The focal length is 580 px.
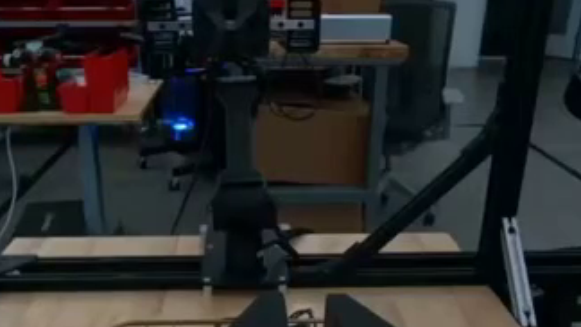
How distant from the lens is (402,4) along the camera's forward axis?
120.79 inches

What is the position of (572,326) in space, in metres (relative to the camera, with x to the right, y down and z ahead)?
(0.432, 0.249, 0.886)

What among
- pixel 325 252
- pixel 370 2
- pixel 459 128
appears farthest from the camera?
pixel 459 128

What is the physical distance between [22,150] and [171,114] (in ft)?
4.35

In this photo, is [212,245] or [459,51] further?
[459,51]

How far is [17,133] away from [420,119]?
9.640ft

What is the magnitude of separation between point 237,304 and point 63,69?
71.16 inches

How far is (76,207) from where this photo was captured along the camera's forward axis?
9.749 ft

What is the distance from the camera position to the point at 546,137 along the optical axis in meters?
4.67

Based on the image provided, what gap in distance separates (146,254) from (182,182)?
2.75 meters

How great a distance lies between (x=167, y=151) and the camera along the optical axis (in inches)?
142.71

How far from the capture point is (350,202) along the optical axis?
2615 millimetres

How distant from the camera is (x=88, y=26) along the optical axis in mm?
3765

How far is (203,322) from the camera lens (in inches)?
27.78

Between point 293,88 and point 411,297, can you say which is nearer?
point 411,297

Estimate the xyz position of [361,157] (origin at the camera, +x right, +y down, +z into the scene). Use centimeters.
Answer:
(31.4, -2.3, 264.5)

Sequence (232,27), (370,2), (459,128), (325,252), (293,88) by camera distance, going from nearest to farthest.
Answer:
(232,27) → (325,252) → (370,2) → (293,88) → (459,128)

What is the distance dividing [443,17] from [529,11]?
253.4cm

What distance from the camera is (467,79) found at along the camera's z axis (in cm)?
520.0

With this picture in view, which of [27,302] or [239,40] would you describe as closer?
[239,40]

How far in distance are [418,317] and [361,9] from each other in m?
1.91

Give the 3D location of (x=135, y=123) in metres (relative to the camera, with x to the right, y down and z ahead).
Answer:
(-0.587, -0.150, 2.190)

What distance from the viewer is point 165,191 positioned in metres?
3.46
